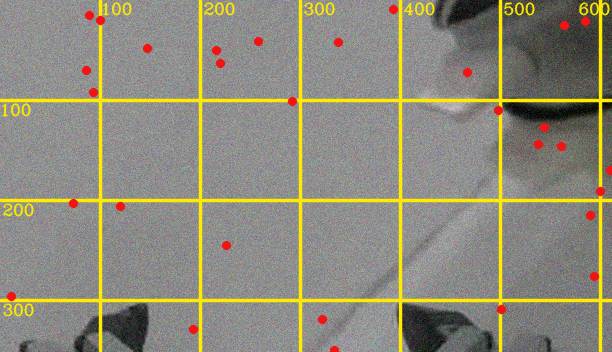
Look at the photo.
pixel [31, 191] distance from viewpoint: 637 mm
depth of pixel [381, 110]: 670 mm
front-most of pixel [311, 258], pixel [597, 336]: Pixel [597, 336]
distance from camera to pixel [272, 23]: 638 mm
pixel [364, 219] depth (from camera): 691 mm
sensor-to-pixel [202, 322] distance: 691 mm
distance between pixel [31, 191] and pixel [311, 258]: 314 mm
